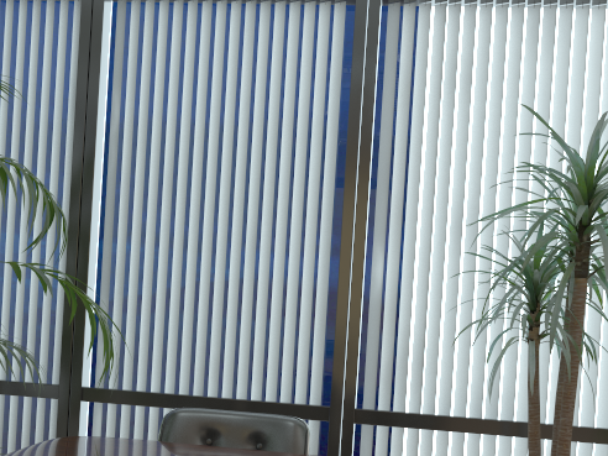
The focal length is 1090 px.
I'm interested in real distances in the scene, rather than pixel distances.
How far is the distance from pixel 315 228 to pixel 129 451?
2.22m

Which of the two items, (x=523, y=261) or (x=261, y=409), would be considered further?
(x=261, y=409)

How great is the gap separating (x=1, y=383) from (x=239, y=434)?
1.98 metres

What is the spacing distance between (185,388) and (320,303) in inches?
34.9

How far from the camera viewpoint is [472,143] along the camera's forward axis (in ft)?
19.6

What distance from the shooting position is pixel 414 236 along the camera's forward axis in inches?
234

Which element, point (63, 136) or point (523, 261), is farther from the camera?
point (63, 136)

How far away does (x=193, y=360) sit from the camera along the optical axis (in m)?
6.07

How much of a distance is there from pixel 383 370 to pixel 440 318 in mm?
414

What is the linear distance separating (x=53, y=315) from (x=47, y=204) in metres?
2.06

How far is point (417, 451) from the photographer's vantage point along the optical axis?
5.87 m

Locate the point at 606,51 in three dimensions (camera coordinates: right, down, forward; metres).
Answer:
(1.57, -0.92, 5.96)

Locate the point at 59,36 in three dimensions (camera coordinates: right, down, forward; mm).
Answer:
(-1395, -1095, 6209)

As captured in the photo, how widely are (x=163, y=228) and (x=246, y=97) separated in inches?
33.8

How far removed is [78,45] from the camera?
20.2ft

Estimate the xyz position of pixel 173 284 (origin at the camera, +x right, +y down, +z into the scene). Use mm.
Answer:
(-730, 319, 6069)

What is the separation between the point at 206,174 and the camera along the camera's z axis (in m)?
6.10

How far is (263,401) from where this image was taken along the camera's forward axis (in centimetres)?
592

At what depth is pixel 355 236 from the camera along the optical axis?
232 inches

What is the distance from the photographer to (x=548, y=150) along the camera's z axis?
598 centimetres

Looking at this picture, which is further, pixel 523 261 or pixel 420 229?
pixel 420 229
